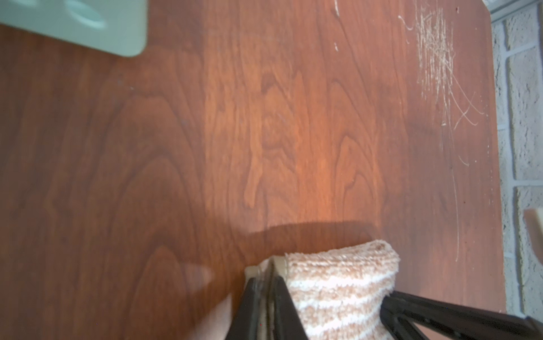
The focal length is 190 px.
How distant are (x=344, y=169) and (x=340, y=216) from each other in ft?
0.112

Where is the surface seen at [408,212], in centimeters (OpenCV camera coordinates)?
(14.2, 3.8, 19.2)

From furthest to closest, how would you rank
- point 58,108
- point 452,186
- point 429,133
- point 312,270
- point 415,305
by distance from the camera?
point 452,186 → point 429,133 → point 415,305 → point 312,270 → point 58,108

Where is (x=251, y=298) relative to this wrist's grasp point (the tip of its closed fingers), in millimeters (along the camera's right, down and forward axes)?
(-7, -3, -19)

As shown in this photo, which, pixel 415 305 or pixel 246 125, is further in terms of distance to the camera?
pixel 415 305

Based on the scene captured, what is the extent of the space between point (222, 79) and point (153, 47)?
3.2 centimetres

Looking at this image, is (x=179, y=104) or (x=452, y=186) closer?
(x=179, y=104)

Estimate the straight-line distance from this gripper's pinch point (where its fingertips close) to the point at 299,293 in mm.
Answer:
18

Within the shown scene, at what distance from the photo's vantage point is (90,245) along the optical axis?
73 mm

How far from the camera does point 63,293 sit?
0.227ft

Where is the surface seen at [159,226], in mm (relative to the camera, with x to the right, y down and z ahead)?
(-48, 22, 85)

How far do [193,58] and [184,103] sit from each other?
0.022m

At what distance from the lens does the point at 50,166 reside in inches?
2.70

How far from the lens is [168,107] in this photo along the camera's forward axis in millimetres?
88

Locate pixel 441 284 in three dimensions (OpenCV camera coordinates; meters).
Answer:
(0.204, 0.123, 0.224)

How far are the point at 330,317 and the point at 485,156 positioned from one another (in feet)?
1.380

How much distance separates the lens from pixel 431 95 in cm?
23.0

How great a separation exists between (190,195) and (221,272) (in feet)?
0.132

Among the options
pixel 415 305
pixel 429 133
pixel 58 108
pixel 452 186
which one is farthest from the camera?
pixel 452 186

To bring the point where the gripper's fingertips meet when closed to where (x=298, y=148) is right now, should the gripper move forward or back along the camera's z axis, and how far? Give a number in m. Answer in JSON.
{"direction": "forward", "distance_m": 0.030}

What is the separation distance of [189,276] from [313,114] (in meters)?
0.117

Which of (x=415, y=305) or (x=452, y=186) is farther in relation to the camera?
(x=452, y=186)

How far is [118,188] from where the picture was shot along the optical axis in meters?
0.078

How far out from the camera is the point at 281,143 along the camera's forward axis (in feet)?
0.390

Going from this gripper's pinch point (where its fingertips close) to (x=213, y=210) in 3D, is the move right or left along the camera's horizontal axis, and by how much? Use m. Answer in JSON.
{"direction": "left", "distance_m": 0.028}

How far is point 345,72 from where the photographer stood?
152 mm

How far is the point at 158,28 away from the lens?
88 millimetres
